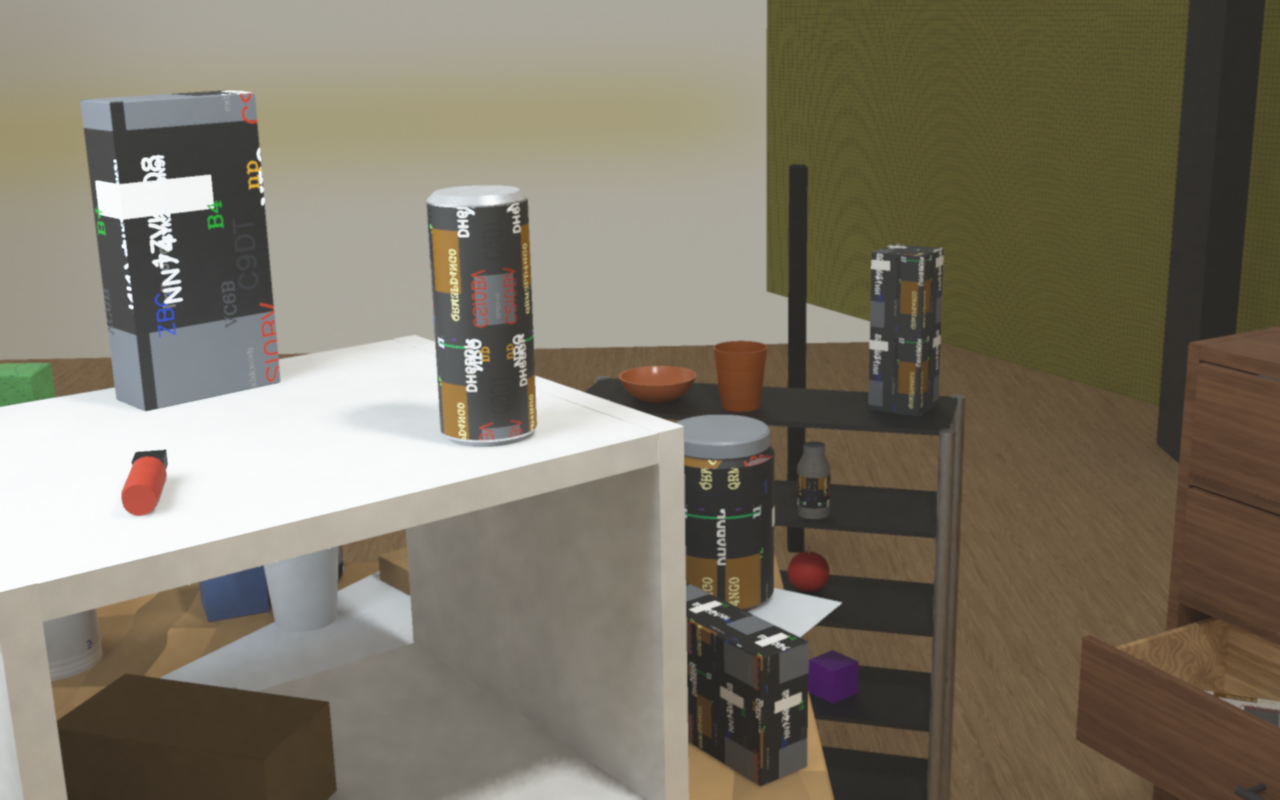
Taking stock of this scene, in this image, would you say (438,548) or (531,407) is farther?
(438,548)

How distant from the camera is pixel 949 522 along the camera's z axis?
1959 mm

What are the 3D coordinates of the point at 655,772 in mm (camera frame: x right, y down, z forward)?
(9, 220, 869)

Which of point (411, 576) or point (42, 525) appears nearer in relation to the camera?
point (42, 525)

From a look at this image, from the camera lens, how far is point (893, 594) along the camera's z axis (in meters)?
2.142

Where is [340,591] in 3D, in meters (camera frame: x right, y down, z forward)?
(-0.254, 0.162, 1.247)

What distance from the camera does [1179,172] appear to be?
4025 millimetres

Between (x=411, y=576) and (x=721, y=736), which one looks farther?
(x=411, y=576)

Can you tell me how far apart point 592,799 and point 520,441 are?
0.775ft

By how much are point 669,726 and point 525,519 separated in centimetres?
16.7

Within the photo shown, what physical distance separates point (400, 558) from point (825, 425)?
0.863m

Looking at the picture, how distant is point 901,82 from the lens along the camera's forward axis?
5.521 m

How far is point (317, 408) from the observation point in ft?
2.853

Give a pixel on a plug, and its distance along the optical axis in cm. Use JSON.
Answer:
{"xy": [145, 481], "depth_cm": 69.0}

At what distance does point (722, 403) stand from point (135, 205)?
1.286 metres

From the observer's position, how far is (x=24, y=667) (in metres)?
0.619

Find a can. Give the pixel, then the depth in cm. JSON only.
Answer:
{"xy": [482, 314], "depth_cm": 76.4}

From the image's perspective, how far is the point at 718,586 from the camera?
1171mm

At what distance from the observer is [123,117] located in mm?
829
